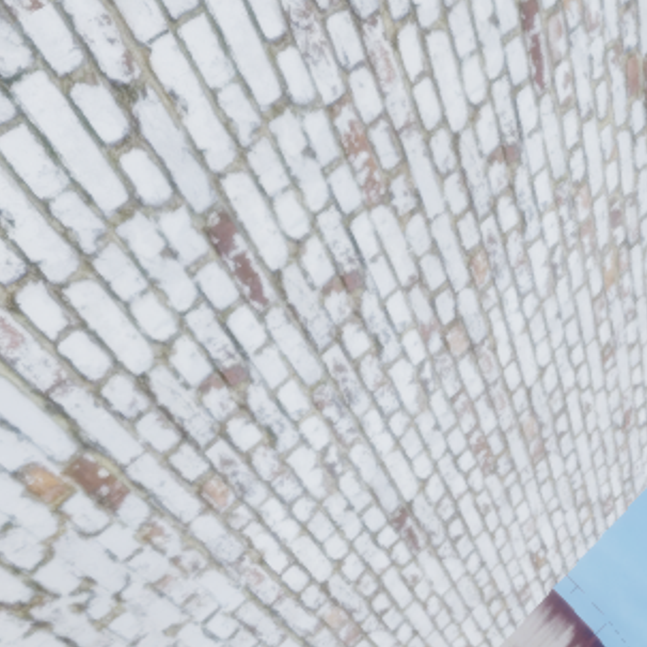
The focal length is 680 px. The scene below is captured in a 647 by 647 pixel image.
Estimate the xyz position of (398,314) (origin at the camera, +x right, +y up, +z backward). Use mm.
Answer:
(718, 48, -6425)

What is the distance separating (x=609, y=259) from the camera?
26.0ft

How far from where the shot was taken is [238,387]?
5.75 meters

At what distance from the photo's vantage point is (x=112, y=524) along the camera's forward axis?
550 centimetres

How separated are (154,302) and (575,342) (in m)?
5.12

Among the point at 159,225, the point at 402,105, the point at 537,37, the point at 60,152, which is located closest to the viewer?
the point at 60,152

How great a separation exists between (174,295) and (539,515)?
6.14 metres

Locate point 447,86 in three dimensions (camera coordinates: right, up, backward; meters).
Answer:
(1.06, 1.87, -5.98)

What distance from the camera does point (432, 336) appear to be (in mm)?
6742

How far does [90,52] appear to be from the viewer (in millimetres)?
4603

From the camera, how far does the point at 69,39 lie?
4.53m

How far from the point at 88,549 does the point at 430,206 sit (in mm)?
4000

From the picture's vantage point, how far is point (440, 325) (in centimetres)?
676

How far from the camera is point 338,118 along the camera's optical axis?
554cm

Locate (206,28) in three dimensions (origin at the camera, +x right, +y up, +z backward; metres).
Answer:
(-0.66, 1.75, -4.89)

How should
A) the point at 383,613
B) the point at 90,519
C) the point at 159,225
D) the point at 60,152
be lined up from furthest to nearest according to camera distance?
the point at 383,613
the point at 90,519
the point at 159,225
the point at 60,152

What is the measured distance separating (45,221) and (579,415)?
6.65 m

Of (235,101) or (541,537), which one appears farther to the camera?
(541,537)

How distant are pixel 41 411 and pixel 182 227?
5.14 ft

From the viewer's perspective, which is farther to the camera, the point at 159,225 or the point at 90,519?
the point at 90,519

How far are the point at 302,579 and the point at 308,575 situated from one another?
8 centimetres

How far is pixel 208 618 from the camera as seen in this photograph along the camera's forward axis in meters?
6.29
